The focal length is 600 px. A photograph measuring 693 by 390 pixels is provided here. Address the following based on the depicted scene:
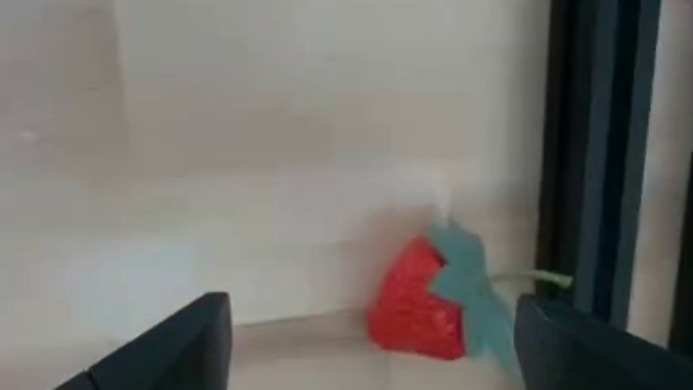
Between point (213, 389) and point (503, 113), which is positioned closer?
point (213, 389)

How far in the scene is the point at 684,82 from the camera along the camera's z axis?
7.45 inches

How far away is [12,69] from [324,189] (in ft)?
0.273

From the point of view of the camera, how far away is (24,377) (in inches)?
6.18

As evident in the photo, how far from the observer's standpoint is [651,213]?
198 mm

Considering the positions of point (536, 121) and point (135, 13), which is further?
point (536, 121)

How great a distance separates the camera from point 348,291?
17.9 centimetres

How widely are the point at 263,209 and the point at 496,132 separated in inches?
2.84

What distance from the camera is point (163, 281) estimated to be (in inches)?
6.39

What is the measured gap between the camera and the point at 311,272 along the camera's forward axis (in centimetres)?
17.4

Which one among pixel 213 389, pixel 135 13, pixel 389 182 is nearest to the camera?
pixel 213 389

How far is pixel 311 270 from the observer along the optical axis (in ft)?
0.571

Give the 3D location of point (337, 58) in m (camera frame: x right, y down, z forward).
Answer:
(-0.003, -0.036, 0.162)

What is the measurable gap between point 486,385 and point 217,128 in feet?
0.402

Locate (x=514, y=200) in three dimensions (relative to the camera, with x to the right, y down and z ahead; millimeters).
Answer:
(52, 2, 186)

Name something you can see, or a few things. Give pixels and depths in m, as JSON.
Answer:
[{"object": "black frame rail", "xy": [586, 163], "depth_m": 0.168}]

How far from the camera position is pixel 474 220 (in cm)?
18.4

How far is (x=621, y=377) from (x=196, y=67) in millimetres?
120
